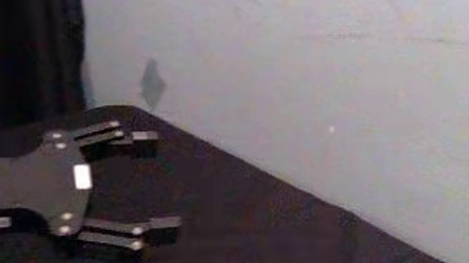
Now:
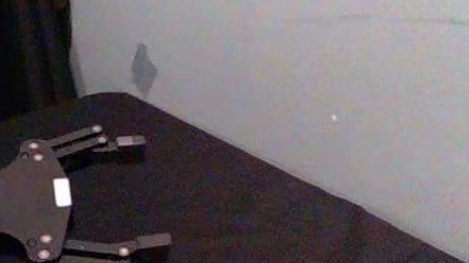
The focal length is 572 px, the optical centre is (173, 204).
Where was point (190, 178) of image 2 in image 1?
[194, 184]
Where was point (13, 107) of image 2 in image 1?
[24, 116]
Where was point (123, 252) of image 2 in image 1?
[137, 231]
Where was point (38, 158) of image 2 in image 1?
[61, 146]
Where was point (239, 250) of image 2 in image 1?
[240, 250]
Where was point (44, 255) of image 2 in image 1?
[65, 229]
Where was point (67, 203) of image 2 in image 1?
[86, 186]
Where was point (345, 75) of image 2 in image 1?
[344, 90]
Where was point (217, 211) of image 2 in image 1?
[220, 214]
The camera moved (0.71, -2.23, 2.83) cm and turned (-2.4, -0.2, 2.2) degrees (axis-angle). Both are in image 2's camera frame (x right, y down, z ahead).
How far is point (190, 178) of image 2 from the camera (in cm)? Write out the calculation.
Same point in image 1: (194, 184)
Lens distortion: small
With the camera's turn undone = (194, 184) rotated by (2.4, 0.2, -2.2) degrees = (195, 159)
Disparity in y = 159 - 178 = -19 px
Pixels from centre = 159 - 204 = -45 px
Depth = (focal length * move down - pixels from centre * move ahead) / disparity = (572 * (-2.23) - (-45) * 2.83) / (-19) = (-1275.56 - (-127.35)) / (-19) = -1148.21 / (-19) = 60.4 cm
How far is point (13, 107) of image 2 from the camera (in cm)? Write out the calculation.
Same point in image 1: (24, 116)
Lens distortion: small
With the camera's turn undone = (24, 116) rotated by (2.4, 0.2, -2.2) degrees = (21, 97)
Disparity in y = 97 - 107 = -10 px
Pixels from centre = 97 - 204 = -107 px
Depth = (focal length * move down - pixels from centre * move ahead) / disparity = (572 * (-2.23) - (-107) * 2.83) / (-10) = (-1275.56 - (-302.81)) / (-10) = -972.75 / (-10) = 97.3 cm
